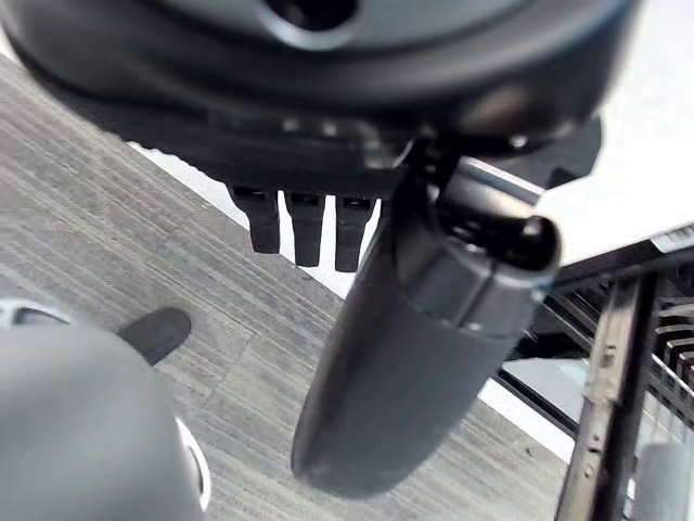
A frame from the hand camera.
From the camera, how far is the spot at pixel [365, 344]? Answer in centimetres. 6.3 centimeters
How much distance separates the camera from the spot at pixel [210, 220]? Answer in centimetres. 61.3 centimeters
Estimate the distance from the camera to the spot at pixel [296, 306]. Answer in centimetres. 63.1 centimeters
